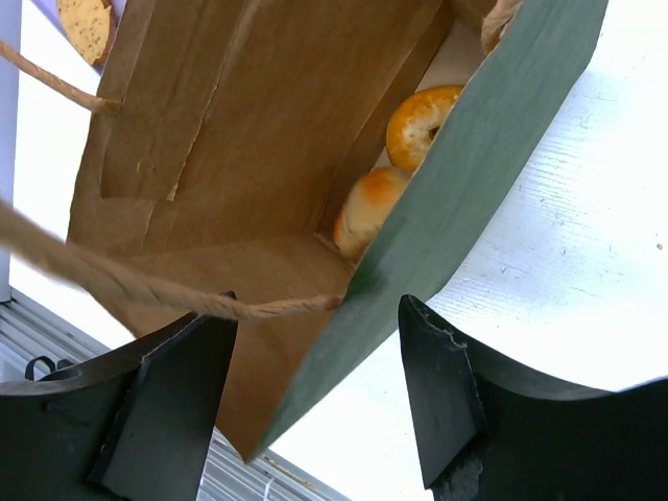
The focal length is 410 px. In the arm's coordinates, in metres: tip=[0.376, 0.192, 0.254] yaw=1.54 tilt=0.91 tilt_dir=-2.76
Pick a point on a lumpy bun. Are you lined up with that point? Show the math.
Lumpy bun: pixel (367, 214)
Where the gripper would land if lowered vertically: (451, 257)
Gap right in the picture: about -0.047 m
Gap up in the picture: about 0.036 m
Picture right, in the arm's axes = (cos(yaw), sin(yaw)) = (cos(1.54), sin(1.54)) = (0.031, 1.000)
Picture up, in the arm's axes = (-sin(yaw), cos(yaw)) = (-1.000, 0.031)
Move = gap right * picture right + gap up * picture up = -0.047 * (0.031, 1.000) + 0.036 * (-1.000, 0.031) = (-0.037, -0.046) m
New position = tip + move = (0.376, 0.192) + (-0.037, -0.046) = (0.339, 0.146) m
Distance to move = sqrt((-0.037)^2 + (-0.046)^2) = 0.059 m
Lined up (within 0.02 m)? 0.059 >= 0.02, so no
